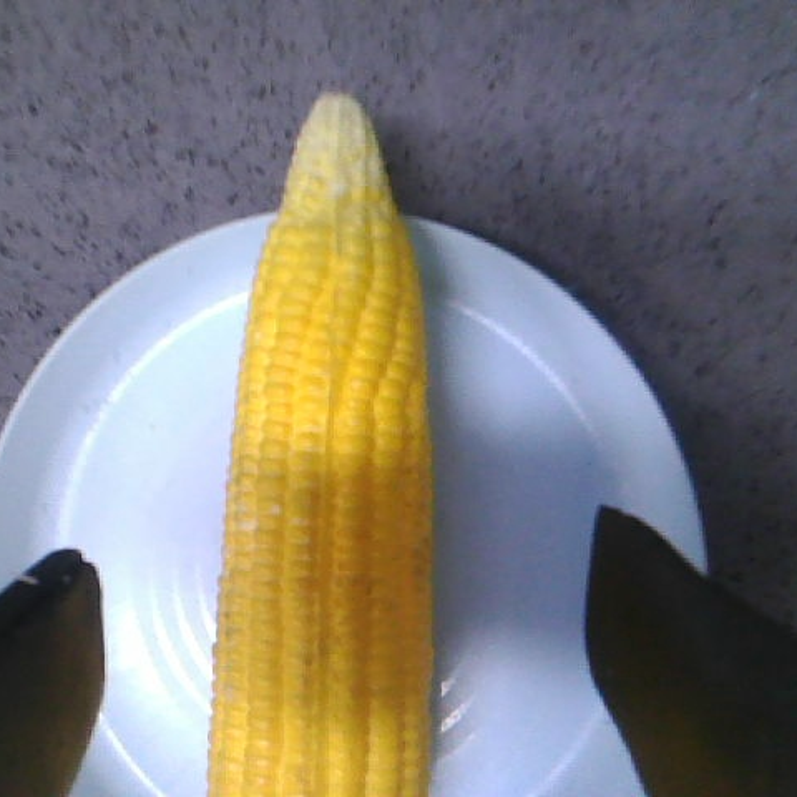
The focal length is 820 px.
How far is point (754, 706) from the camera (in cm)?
7.5
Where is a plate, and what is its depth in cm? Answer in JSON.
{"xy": [108, 469], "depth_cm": 23.2}
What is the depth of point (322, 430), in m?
0.179
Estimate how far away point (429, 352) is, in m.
0.223
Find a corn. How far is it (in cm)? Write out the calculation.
Pixel: (322, 655)
Endpoints: (233, 444), (429, 449)
Apparent span = √((429 − 233)² + (449 − 444)²) = 196 px
Physical span ≈ 4.4 cm
Depth = focal length × physical span ÷ apparent span = 820 × 4.4 ÷ 196 = 18.4 cm
